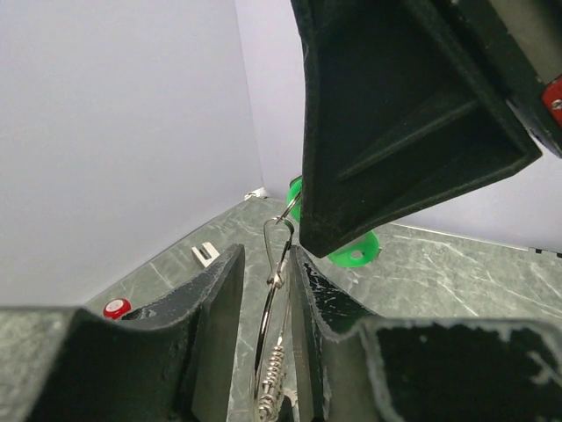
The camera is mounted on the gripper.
Taking depth into account, what's the distance between pixel (37, 237) and pixel (498, 131), in metres? Just the number. -> 0.640
Would you say pixel (384, 71) is behind pixel (173, 366), depth-wise, from the camera's view? (yes/no) -> yes
At what distance from the camera does pixel (498, 131) appear, in metres? Just the number. -> 0.091
Checking: how far is pixel (418, 170) from my camera right now, in metres? Just the number. -> 0.107
Which object lies further away from the lens, pixel (204, 243) or pixel (262, 301)? -> pixel (204, 243)
Is pixel (37, 237) at less than 1 m from the camera? (yes/no) -> yes
